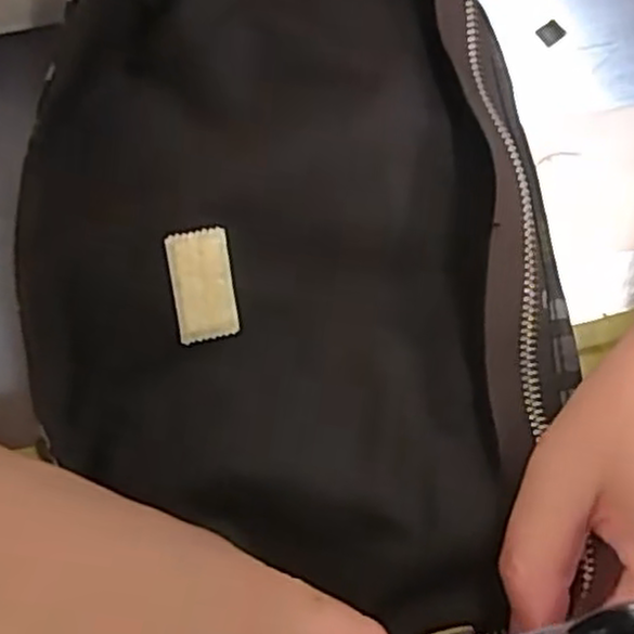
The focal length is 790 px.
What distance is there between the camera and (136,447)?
236 mm

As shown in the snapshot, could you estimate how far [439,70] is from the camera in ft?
0.810

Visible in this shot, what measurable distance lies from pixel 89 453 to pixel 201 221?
76 millimetres

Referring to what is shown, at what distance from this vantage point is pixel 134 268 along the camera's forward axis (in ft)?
0.774

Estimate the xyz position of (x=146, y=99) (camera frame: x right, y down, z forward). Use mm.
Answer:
(-55, -71, 257)

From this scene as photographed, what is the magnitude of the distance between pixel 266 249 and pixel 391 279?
0.131 feet

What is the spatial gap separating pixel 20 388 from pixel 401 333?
119mm

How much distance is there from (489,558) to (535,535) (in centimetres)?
2.4

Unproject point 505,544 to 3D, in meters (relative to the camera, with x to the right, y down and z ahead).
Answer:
(0.052, 0.063, 0.217)

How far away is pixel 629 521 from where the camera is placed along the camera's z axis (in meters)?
0.188

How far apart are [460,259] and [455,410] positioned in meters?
0.047

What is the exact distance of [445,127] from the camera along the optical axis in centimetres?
24.5

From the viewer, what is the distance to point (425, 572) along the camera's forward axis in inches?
8.85

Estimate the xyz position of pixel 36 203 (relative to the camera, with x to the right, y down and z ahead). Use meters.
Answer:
(-0.084, -0.034, 0.240)

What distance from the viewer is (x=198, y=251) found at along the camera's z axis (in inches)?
9.33

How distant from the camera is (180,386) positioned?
0.239 meters

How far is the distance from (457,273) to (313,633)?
11.3cm

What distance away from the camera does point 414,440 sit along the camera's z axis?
0.772 ft
